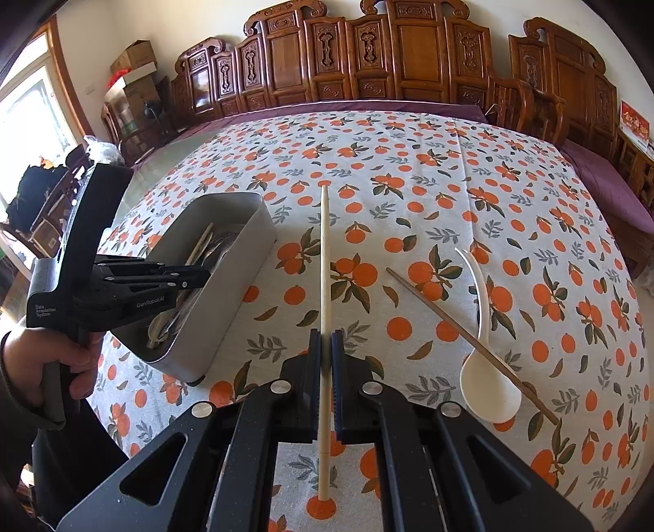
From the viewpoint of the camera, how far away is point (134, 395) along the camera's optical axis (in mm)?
192

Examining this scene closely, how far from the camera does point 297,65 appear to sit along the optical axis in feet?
3.273

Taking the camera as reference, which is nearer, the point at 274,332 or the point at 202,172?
the point at 274,332

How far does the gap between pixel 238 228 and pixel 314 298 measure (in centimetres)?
15.6

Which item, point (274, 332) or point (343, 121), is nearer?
point (274, 332)

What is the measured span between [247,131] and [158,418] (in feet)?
2.306

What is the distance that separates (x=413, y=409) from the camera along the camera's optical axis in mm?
69

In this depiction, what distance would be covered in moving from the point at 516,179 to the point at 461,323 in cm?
29.8

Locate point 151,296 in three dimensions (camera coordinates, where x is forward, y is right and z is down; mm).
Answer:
(139, -116, 13)

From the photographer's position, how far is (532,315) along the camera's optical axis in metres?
0.176

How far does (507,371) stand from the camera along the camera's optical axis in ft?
0.457

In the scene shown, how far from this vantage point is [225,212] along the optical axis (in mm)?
307

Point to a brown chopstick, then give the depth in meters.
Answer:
(470, 340), 0.167 meters

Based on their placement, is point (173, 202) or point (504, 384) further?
point (173, 202)

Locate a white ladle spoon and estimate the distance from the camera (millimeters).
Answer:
(487, 377), 148 millimeters

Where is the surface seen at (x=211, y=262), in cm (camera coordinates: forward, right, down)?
(27.3, -13.4, -1.7)

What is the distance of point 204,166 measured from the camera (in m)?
0.501

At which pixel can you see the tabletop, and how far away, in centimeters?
(409, 164), 34.9 centimeters

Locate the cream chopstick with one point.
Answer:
(325, 266)

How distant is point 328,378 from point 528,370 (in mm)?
177

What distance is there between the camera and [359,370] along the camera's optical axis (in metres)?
0.093
